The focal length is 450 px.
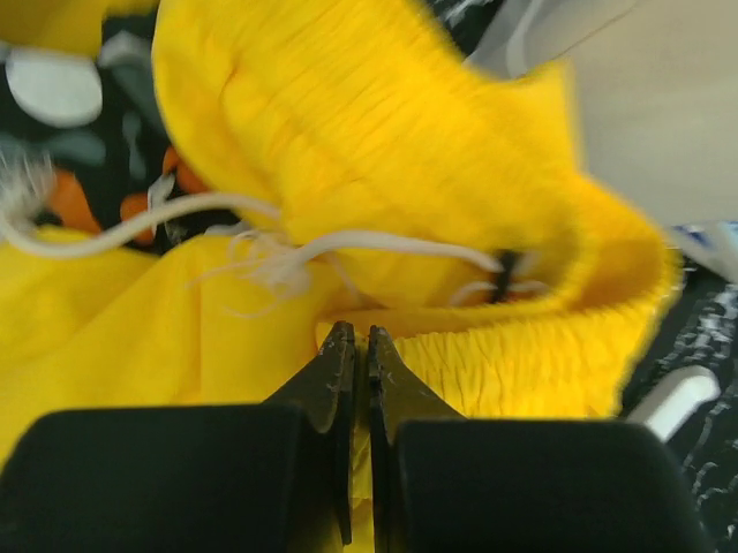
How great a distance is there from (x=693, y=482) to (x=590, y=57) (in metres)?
0.429

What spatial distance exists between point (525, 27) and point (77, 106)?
0.267m

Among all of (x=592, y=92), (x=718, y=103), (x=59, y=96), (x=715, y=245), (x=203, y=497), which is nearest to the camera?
(x=203, y=497)

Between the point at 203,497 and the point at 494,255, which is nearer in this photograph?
the point at 203,497

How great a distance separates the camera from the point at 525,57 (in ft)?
0.929

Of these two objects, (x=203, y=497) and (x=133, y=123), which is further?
(x=133, y=123)

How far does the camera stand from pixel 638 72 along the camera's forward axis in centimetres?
23.3

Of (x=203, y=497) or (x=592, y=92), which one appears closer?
(x=203, y=497)

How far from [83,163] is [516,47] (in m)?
0.265

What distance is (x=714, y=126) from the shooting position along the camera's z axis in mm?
237

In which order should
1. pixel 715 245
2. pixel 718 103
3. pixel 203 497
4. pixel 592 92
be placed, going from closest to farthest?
1. pixel 203 497
2. pixel 718 103
3. pixel 592 92
4. pixel 715 245

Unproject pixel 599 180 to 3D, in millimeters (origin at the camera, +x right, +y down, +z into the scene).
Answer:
(170, -75, 333)

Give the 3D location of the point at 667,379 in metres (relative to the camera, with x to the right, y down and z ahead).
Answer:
(0.286, 0.095, 0.429)

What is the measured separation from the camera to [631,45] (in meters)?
0.223

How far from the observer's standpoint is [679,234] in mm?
412

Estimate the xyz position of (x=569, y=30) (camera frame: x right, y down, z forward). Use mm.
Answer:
(111, -140, 248)

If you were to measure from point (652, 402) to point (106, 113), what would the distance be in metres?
0.478

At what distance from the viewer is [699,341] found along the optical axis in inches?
17.48

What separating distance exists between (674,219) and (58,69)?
0.379m

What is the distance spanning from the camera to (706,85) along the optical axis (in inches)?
8.65

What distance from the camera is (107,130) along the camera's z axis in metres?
0.193

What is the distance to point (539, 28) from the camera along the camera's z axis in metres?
0.275

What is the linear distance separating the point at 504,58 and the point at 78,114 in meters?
0.260
